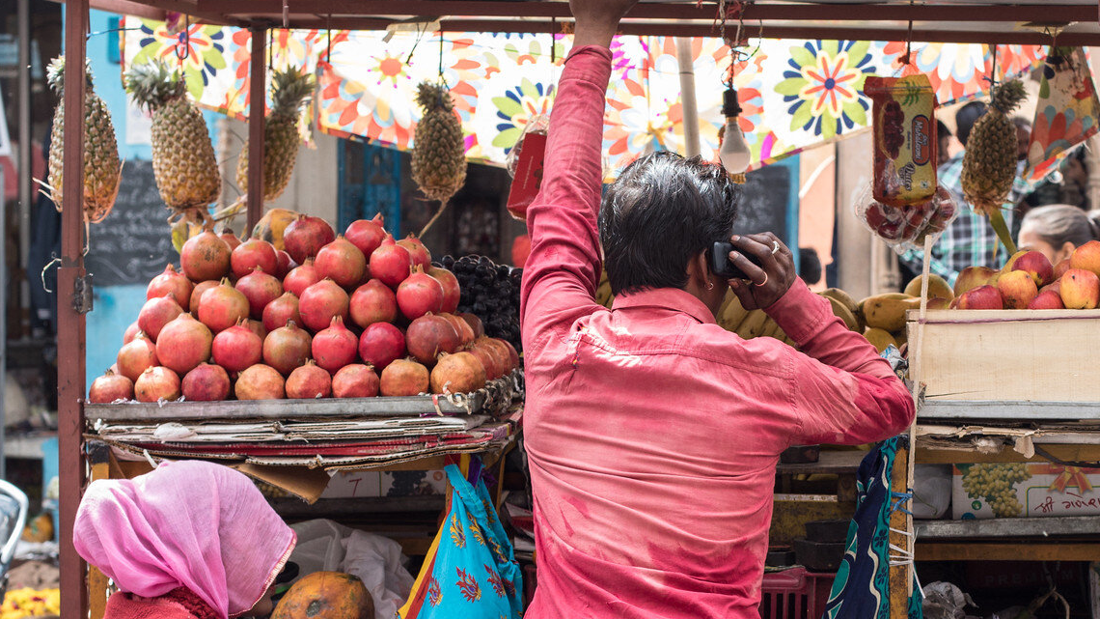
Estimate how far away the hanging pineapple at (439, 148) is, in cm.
513.3
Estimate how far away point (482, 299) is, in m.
4.172
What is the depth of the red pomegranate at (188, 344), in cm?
361.5
